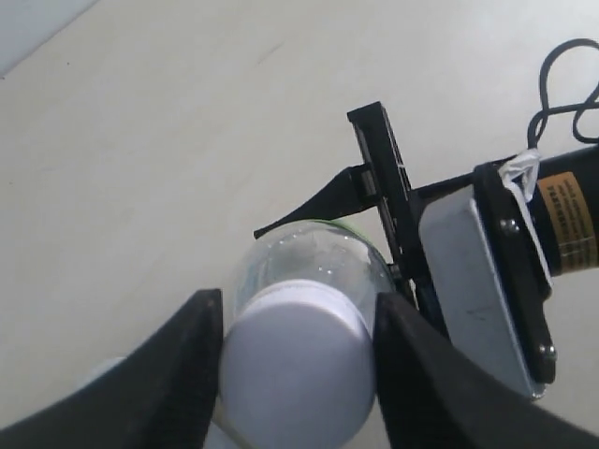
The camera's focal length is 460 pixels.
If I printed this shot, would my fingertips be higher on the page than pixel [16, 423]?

yes

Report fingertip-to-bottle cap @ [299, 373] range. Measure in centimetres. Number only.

3.5

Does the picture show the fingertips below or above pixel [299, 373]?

above

